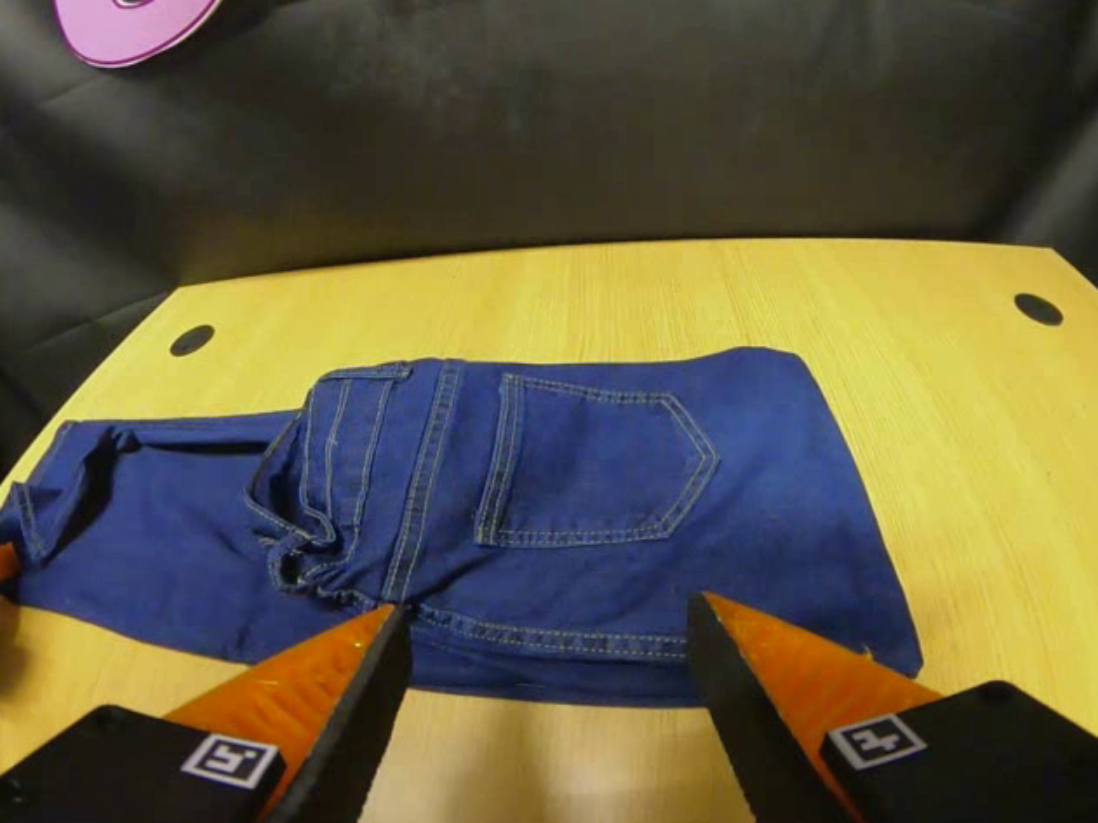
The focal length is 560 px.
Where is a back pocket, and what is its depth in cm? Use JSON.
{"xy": [601, 463], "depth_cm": 31.2}
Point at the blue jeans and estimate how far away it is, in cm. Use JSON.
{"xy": [531, 498], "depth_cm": 29.4}
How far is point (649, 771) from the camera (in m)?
0.185
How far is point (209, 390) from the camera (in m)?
0.490
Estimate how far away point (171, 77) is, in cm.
40.5
